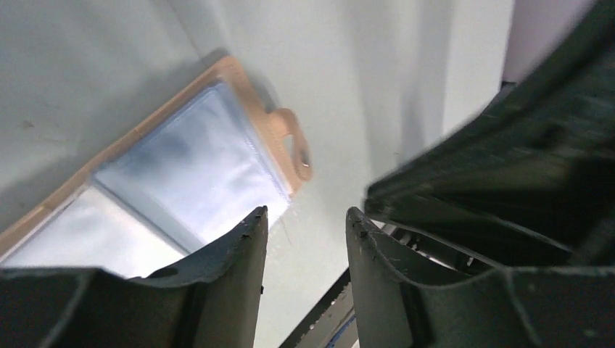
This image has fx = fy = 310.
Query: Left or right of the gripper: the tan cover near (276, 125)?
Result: left
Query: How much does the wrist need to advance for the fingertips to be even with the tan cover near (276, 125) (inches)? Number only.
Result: 2.5
